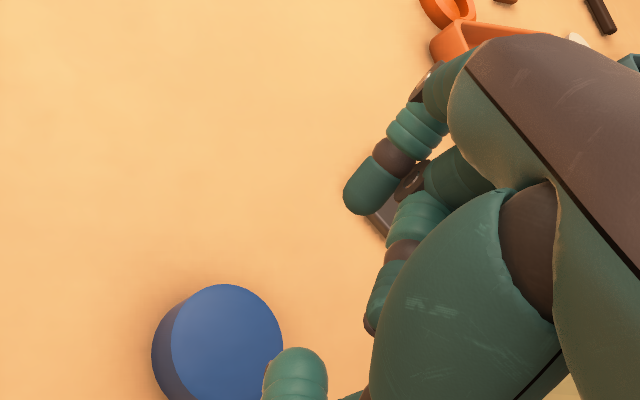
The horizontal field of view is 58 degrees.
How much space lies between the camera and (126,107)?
258mm

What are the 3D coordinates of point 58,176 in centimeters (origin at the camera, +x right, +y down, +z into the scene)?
(-10.4, -0.9, 22.8)

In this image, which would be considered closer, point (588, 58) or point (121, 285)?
point (588, 58)

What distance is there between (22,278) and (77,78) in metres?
0.092

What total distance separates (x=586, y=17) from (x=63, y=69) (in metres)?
0.591

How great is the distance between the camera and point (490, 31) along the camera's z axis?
437mm

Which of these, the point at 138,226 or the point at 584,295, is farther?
the point at 138,226

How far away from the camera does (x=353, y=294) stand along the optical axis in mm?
293

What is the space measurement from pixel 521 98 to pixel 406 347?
4.6 cm

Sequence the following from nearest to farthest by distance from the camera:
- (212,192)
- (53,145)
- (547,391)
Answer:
(547,391) < (53,145) < (212,192)

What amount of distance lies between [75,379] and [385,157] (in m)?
0.135

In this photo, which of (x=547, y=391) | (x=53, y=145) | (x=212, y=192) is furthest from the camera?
(x=212, y=192)

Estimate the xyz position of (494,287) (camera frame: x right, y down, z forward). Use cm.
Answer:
(2.4, 1.2, 8.0)

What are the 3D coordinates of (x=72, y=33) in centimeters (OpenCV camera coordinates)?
(-11.0, -7.4, 25.6)

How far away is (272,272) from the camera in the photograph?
0.884 feet

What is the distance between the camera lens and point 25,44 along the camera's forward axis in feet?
0.791

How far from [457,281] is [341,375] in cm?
20.0

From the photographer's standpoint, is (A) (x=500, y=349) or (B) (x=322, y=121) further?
(B) (x=322, y=121)

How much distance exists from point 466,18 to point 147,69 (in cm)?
27.6

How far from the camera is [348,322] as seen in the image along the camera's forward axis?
284 mm

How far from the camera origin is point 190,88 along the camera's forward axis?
28.3cm

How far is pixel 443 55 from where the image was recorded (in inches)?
16.19

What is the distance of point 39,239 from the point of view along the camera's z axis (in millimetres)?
215
